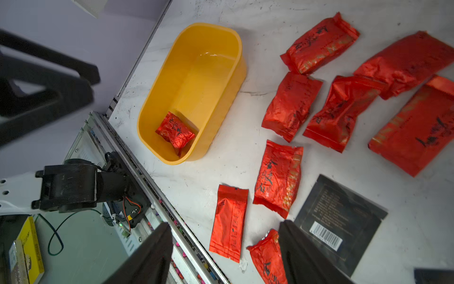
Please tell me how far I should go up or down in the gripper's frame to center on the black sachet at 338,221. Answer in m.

down: 0.098 m

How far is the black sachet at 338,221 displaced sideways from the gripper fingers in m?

right: 0.151 m

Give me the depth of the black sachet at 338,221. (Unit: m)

0.211 m

